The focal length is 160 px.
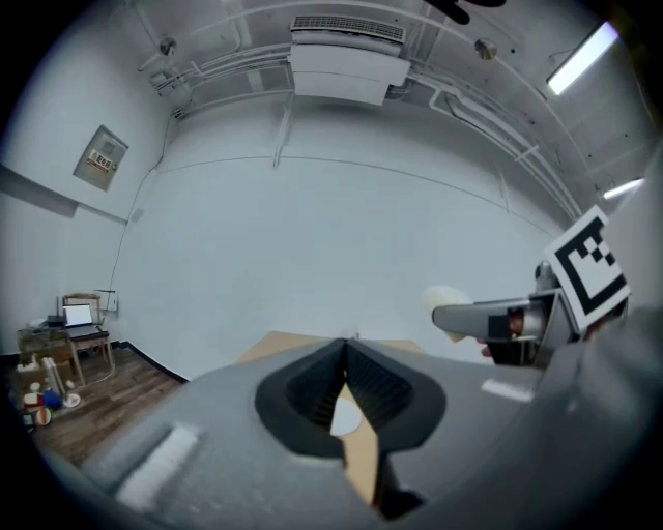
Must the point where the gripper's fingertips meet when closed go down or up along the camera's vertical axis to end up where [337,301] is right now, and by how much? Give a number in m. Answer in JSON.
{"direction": "down", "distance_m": 0.196}

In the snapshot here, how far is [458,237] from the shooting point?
110.8 centimetres

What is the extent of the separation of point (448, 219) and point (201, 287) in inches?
78.87

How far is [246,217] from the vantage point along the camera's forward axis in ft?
3.337

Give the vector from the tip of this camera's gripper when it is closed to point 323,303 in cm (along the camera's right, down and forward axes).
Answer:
(-8.5, 20.8, 88.4)

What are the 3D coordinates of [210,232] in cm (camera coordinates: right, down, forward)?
(-94.2, -23.7, 98.5)

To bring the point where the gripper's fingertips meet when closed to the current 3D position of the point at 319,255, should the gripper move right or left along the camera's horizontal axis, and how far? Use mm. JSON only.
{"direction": "left", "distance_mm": 114}

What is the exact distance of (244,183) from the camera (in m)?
1.044

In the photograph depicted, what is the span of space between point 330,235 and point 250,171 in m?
0.859

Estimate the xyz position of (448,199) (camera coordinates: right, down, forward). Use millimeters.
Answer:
(983, -565, 1140)

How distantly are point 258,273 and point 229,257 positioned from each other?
0.257m

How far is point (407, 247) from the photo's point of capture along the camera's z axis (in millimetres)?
1067

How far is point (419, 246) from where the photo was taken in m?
1.074

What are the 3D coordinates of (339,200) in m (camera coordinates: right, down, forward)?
(0.026, -0.455, 1.072)

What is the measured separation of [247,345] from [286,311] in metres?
0.389

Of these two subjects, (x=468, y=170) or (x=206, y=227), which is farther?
(x=468, y=170)

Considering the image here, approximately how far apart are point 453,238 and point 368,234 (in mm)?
743

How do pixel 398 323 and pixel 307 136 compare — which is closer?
pixel 398 323

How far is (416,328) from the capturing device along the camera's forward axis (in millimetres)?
1011

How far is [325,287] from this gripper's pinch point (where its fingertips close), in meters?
0.904

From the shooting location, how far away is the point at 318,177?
108.2 centimetres

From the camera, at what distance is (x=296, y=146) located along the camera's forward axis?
1140 mm

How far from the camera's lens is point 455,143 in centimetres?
126.4

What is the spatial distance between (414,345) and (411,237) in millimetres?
752
